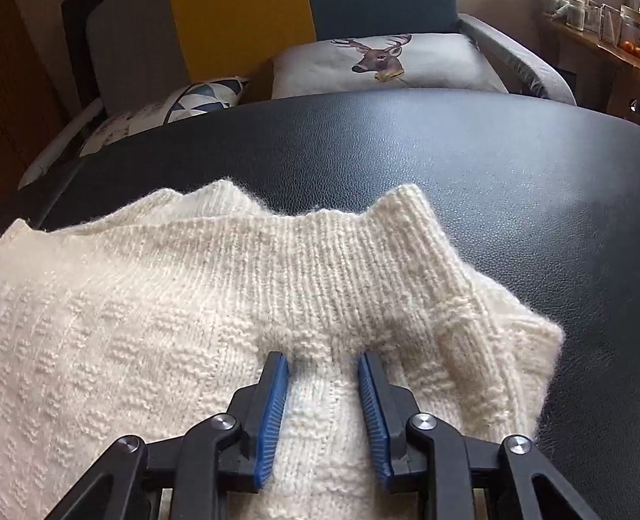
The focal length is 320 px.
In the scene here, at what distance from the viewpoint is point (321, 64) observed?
22.97 inches

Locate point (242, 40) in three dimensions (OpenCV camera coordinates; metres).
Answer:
(-0.206, -0.585, 0.693)

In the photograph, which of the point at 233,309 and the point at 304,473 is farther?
the point at 233,309

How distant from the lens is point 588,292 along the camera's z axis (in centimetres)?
13.6

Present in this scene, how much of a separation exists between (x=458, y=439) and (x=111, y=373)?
141 mm

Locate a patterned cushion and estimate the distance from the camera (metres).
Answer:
(193,100), 0.646 metres

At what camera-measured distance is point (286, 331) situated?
0.426ft

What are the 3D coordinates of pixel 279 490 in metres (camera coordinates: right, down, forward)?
(-0.013, 0.073, 0.083)

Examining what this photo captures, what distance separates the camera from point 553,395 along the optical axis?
11.0 centimetres

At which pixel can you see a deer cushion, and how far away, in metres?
(381, 61), 0.549 metres

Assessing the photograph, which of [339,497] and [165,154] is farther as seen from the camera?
[165,154]

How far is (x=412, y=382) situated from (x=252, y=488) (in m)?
0.07

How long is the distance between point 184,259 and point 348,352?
0.336ft

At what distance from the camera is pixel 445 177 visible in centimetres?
21.0

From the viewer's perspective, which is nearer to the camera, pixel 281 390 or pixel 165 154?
pixel 281 390

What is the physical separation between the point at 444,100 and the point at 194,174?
257mm

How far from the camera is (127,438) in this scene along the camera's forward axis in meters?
0.06

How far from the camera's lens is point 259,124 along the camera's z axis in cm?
30.8

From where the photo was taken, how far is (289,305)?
0.14m

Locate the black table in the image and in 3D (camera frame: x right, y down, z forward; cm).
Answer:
[538,182], at (16.2, -6.0, 19.4)
